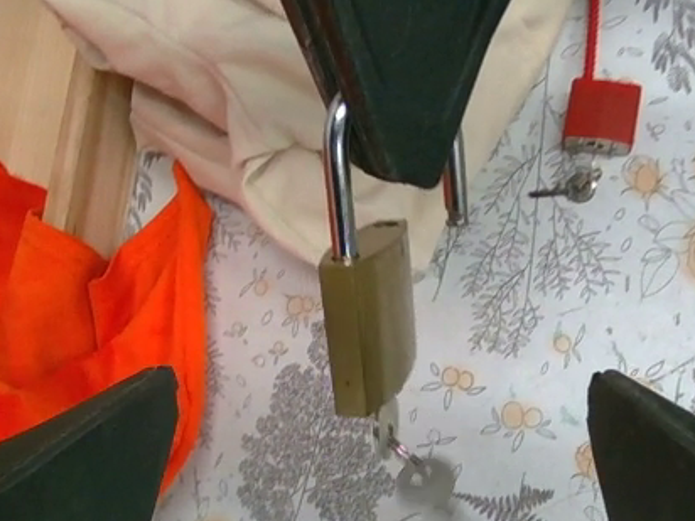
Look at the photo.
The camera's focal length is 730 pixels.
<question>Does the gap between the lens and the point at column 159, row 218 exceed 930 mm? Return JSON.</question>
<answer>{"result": false}</answer>
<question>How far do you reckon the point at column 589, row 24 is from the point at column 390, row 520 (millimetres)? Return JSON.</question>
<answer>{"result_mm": 271}</answer>
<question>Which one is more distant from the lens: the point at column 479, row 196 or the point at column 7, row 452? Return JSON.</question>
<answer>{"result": "point at column 479, row 196"}</answer>
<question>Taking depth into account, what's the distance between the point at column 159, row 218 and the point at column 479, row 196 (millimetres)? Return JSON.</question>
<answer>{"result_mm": 191}</answer>
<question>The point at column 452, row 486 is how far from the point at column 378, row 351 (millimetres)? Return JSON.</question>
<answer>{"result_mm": 244}</answer>
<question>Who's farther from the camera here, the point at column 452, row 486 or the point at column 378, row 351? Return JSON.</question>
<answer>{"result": "point at column 452, row 486"}</answer>
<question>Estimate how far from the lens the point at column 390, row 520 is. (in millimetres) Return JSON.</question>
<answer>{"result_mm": 366}</answer>
